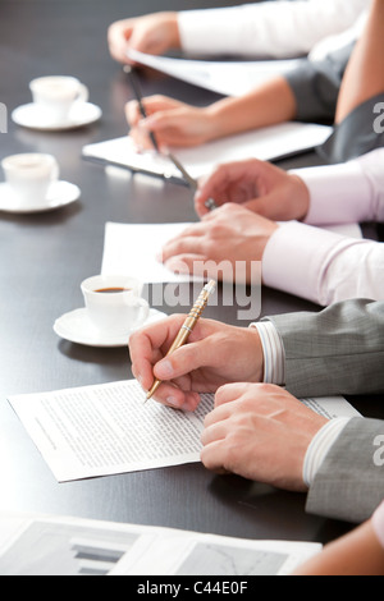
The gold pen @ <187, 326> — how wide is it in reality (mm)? I'd put it at 10mm.
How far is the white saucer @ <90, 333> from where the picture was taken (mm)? Estimated at 1535mm.
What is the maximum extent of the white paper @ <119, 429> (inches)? I'd put the white paper @ <119, 429> at 12.1in.
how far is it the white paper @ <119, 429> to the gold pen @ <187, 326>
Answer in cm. Straight line: 12.8cm.
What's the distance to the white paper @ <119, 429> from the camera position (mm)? The white paper @ <119, 429> sits about 1376mm away.
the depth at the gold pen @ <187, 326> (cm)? It's 143.5cm away.
